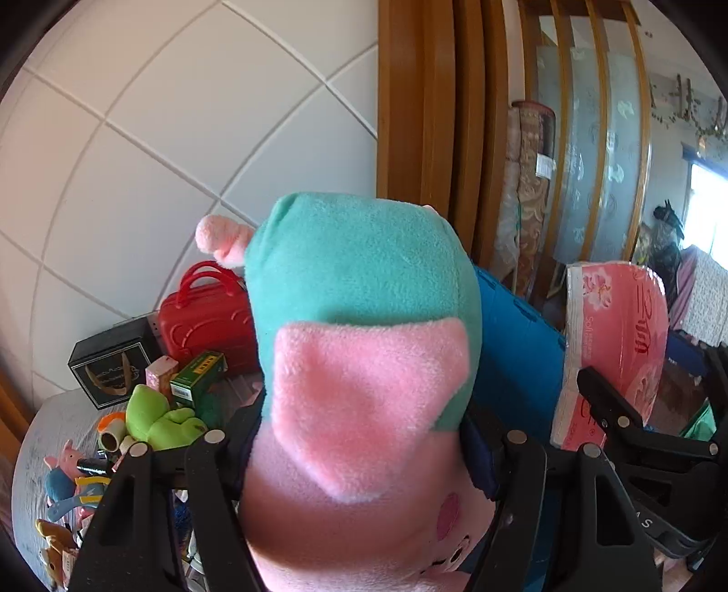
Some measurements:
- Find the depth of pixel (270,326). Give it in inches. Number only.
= 3.4
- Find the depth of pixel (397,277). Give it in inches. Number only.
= 3.2
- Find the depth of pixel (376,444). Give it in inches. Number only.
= 2.7
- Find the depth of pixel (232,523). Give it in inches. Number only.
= 1.8
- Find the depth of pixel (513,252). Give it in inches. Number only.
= 40.3
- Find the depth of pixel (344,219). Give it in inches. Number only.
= 3.5
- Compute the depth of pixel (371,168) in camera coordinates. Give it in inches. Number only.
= 30.0
